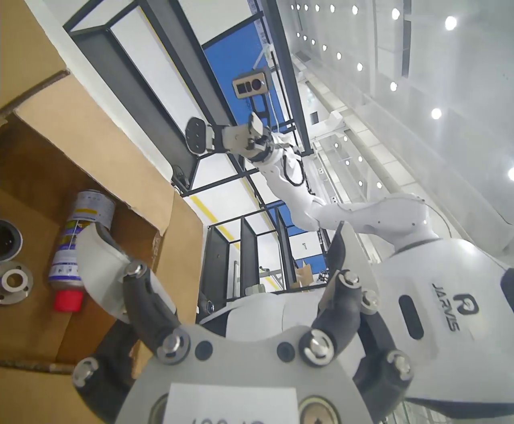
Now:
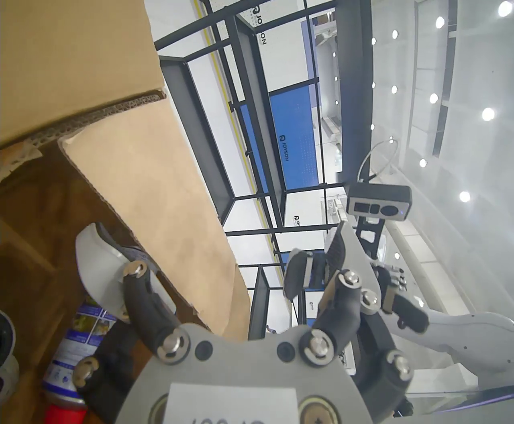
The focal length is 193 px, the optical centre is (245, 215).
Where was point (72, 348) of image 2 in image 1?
[68, 253]
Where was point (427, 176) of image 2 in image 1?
[399, 100]
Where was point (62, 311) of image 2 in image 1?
[56, 241]
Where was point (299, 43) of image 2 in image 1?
out of view
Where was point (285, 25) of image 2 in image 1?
out of view
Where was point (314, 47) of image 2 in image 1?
out of view
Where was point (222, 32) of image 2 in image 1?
out of view
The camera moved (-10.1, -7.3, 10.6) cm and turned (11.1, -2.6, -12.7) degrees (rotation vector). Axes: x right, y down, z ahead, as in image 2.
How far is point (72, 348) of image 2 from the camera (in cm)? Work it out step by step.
Match in image 1: (68, 253)
Lens distortion: too large to triangulate
Depth by eye ≈ 16.1 cm
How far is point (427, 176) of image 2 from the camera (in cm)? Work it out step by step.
Match in image 1: (399, 100)
Lens distortion: too large to triangulate
Depth by eye ≈ 423.1 cm
